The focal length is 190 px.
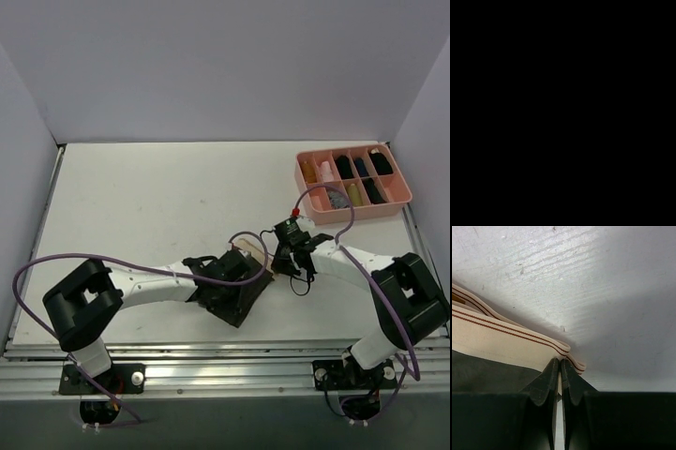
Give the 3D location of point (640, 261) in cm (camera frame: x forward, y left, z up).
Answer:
(11.4, -4.7, 4.7)

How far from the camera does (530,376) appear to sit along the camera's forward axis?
173mm

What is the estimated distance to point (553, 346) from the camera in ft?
0.476

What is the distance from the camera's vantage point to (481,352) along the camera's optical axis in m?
0.159

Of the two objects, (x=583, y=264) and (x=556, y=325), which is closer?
(x=583, y=264)

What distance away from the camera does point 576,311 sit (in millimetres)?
135

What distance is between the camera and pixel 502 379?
0.182 m

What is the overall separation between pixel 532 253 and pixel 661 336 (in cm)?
10.6

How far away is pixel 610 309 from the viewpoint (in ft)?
0.424

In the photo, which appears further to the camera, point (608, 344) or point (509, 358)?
point (509, 358)

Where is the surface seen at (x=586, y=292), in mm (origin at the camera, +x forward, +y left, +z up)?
(129, -16, 31)

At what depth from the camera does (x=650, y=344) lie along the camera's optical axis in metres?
0.132

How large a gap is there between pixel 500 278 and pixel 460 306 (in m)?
0.038

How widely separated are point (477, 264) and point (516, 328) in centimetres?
5.7

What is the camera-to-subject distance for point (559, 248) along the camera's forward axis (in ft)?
0.398

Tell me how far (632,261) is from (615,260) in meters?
0.011

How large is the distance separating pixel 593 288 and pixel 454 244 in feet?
0.360

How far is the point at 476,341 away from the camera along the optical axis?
153 mm

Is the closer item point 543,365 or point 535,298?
point 535,298

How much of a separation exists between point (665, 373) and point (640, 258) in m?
0.084

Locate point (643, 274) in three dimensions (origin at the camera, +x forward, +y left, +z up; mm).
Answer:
(116, -50, 40)
